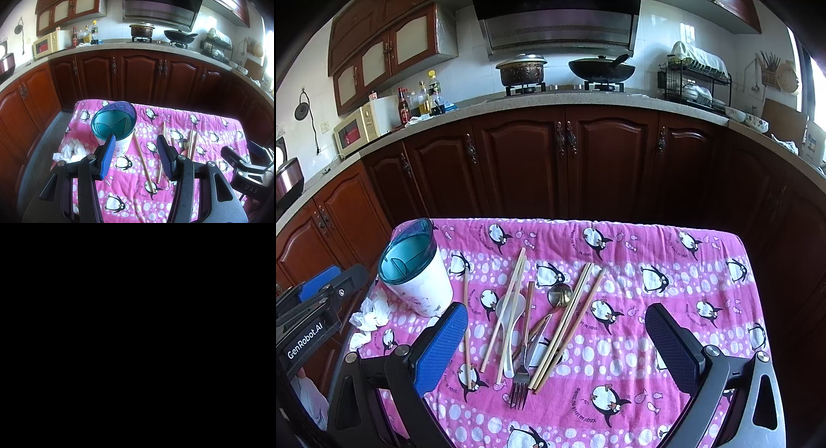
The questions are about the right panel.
Q: Identify the one closer to the camera: the spot at [595, 284] or the utensil holder near [415, 272].
A: the utensil holder near [415, 272]
Q: Identify the one closer to the camera: the spot at [515, 109] or the chopsticks near [505, 310].
A: the chopsticks near [505, 310]
Q: Identify the one closer to the camera: the spot at [410, 202] or the spot at [713, 293].
A: the spot at [713, 293]
Q: Identify the one closer to the camera: the spot at [539, 393] or the spot at [523, 328].
A: the spot at [539, 393]
Q: How far off is the spot at [618, 408] from whoever took this picture?
A: 7.9 inches
Q: how far is the utensil holder near [415, 272] from the chopsticks near [505, 310] in real life
A: 6.0 inches
